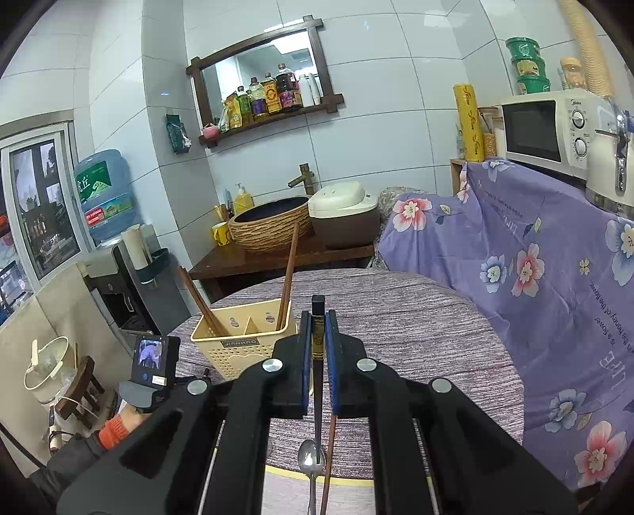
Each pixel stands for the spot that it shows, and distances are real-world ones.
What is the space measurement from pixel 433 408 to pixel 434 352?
36.8 centimetres

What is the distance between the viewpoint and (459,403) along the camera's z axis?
51mm

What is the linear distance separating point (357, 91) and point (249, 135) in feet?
1.96

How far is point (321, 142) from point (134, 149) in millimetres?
925

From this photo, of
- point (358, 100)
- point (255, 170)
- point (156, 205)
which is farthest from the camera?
point (255, 170)

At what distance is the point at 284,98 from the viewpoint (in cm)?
93.3

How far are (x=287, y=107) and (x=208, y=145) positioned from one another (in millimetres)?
518

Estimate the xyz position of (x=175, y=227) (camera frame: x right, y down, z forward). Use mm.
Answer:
(-636, -126, 959)

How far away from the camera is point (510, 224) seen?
62.2 cm

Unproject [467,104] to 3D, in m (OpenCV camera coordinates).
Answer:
(0.644, -0.649, 0.742)

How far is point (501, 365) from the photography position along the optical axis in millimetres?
277

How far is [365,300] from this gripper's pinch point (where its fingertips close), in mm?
431

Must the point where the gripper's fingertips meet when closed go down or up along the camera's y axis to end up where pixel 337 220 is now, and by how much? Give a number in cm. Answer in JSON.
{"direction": "up", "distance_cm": 14.9}

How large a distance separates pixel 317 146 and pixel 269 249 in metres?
0.59

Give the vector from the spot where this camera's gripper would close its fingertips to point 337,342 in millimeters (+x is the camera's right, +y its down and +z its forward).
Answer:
(7, -3, -40)

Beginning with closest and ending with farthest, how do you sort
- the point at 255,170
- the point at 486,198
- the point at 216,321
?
the point at 216,321 < the point at 486,198 < the point at 255,170

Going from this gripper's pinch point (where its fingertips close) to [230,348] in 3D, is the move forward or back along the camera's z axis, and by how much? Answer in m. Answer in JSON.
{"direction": "forward", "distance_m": 0.163}

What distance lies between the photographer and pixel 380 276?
0.61 metres

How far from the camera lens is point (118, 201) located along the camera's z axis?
78.0 cm

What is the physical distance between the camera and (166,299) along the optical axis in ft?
3.31

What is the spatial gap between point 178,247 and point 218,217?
13.48 inches

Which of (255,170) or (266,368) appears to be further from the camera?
(255,170)

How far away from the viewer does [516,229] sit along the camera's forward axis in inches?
22.86

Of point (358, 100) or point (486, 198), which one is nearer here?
point (486, 198)

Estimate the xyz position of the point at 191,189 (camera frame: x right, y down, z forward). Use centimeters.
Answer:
(-62.6, -33.4, 107.1)

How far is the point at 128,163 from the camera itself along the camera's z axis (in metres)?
0.84

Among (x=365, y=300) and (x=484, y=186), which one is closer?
(x=365, y=300)
